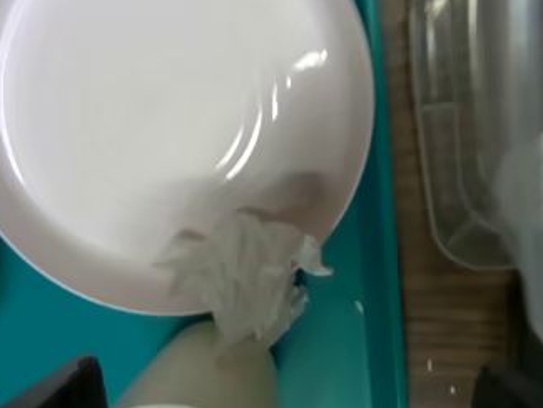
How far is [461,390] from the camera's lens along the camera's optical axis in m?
0.258

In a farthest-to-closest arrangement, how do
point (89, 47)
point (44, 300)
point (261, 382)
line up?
point (44, 300), point (89, 47), point (261, 382)

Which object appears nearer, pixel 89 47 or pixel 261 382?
pixel 261 382

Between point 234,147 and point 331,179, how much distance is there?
0.151 ft

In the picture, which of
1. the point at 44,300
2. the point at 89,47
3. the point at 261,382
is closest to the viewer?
the point at 261,382

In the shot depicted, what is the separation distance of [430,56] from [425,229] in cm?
7.6

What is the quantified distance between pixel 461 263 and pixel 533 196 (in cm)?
4.4

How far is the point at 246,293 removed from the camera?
0.233 metres

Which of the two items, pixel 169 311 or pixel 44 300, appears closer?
pixel 169 311

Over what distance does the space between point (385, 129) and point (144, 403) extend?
0.140 metres

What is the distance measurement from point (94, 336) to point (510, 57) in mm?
234

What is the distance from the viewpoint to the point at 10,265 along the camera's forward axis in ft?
0.907

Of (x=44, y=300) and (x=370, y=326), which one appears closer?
(x=370, y=326)

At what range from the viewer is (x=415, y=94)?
22.6 centimetres

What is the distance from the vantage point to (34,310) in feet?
0.919

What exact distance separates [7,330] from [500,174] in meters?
0.253

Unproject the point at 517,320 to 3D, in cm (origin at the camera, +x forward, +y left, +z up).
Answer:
(24.6, -11.2, -5.3)

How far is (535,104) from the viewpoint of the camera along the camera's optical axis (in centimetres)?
21.8

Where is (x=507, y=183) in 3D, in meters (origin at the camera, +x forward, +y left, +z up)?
(0.225, -0.099, 0.009)

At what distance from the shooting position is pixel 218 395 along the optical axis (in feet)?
0.638

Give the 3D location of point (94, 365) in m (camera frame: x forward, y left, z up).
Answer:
(0.093, 0.030, -0.027)

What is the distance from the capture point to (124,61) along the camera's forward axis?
0.243m

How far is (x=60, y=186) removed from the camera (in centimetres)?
26.0
